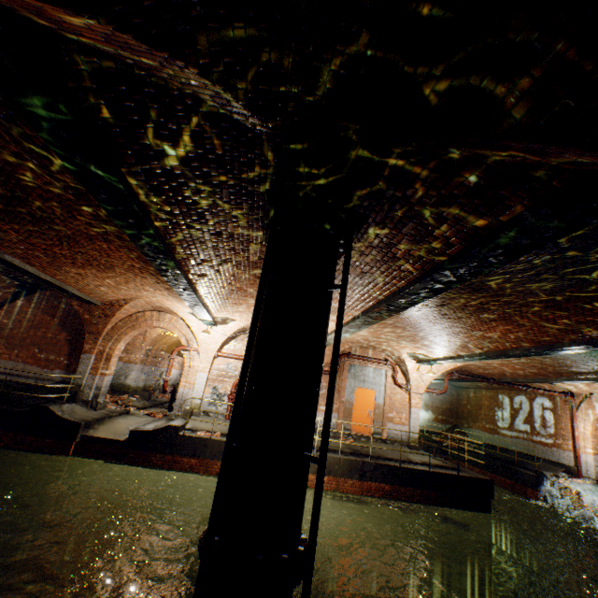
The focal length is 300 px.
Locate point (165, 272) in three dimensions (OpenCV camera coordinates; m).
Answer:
(-3.01, -0.60, 6.75)

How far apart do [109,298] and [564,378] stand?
1900cm

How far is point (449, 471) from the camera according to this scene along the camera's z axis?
12.5 metres

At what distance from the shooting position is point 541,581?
45.6ft

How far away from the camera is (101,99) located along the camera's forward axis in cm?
270

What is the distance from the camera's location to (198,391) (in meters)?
13.5

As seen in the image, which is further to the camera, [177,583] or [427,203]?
[177,583]

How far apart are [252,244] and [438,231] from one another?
3239 millimetres

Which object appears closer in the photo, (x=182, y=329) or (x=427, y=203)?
(x=427, y=203)

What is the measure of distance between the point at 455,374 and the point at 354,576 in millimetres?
9788

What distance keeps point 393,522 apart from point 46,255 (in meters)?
14.7

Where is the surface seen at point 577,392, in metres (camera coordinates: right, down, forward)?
(15.13, 5.09, 16.22)

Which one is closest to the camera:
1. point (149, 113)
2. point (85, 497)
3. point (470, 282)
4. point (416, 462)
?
point (149, 113)

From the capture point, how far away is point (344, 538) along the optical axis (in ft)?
36.1

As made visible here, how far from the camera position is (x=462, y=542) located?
455 inches

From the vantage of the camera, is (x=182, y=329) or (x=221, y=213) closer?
(x=221, y=213)

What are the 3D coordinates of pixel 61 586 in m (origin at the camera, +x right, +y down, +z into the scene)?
(-7.27, 8.78, 9.14)

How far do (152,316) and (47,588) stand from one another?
30.9 ft

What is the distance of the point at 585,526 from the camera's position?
12969 mm

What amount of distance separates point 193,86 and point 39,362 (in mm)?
15409

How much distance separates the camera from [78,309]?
1305 centimetres

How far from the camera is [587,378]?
11.4 m

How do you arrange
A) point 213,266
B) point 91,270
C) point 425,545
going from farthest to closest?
point 425,545 > point 91,270 > point 213,266
